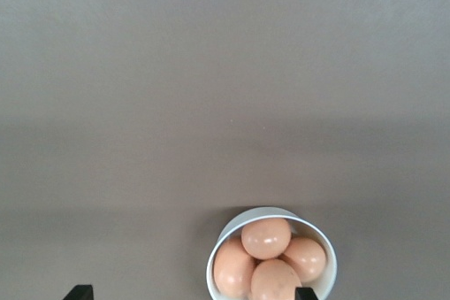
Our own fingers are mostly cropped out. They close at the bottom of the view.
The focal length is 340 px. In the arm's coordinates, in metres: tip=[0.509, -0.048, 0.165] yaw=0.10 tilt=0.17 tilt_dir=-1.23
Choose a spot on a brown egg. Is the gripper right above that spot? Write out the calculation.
Brown egg: pixel (275, 280)
Spot straight below the gripper: (198, 185)
Error right in the picture ≈ 0.060 m
Error up in the picture ≈ -0.061 m
Picture right, in the arm's axes = (cos(yaw), sin(yaw)) = (cos(0.10), sin(0.10)) = (0.995, 0.100)
Picture up, in the arm's axes = (-sin(yaw), cos(yaw)) = (-0.100, 0.995)
Move = error right * picture right + error up * picture up = 0.060 * (0.995, 0.100) + (-0.061) * (-0.100, 0.995) = (0.066, -0.055) m
New position = tip + move = (0.509, -0.048) + (0.066, -0.055) = (0.575, -0.103) m
Length of the move = sqrt(0.066^2 + (-0.055)^2) = 0.086 m
Lined up (within 0.02 m)? 0.086 >= 0.02, so no
